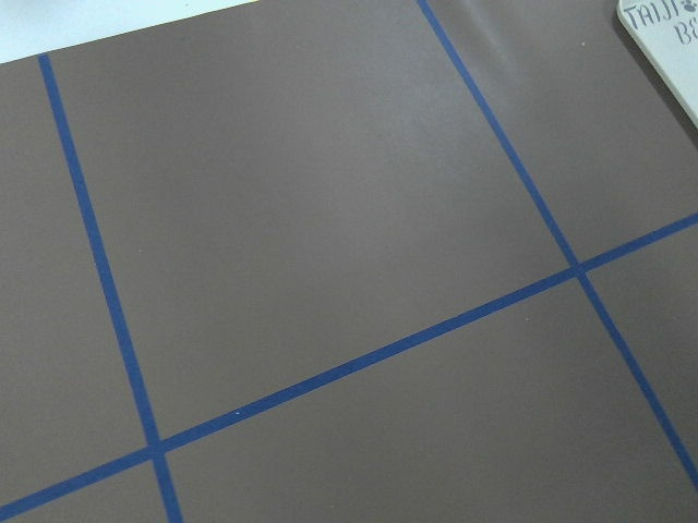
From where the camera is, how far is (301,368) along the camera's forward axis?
1.380 ft

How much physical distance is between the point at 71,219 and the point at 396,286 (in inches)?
11.24

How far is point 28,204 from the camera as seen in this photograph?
42.7cm

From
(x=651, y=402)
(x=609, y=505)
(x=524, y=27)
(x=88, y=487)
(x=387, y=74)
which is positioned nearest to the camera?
(x=88, y=487)

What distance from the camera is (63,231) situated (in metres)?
0.424

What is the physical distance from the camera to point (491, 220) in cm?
50.0

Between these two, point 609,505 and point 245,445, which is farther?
point 609,505

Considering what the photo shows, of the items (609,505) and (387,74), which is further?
(387,74)

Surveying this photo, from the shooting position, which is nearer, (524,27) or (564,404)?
(564,404)

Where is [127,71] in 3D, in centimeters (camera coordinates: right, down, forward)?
(-21.3, -18.5, 48.5)

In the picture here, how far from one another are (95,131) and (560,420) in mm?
488

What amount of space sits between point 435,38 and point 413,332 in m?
0.336

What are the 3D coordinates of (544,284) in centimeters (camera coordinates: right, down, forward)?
(18.7, 2.0, 48.6)

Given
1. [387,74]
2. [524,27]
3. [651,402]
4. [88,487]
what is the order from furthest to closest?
[524,27] > [387,74] > [651,402] > [88,487]

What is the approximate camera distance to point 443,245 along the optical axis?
481 millimetres

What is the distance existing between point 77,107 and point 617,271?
0.540 meters

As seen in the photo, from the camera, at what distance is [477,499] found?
0.410 metres

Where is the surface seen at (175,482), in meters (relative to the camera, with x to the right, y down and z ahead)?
(-0.130, 0.162, 0.377)

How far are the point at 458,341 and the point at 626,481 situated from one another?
7.31 inches

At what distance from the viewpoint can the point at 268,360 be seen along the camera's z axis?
41.8 centimetres

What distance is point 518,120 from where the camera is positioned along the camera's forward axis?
21.53 inches

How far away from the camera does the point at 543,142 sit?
0.543 m

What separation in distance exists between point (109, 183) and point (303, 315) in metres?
0.206
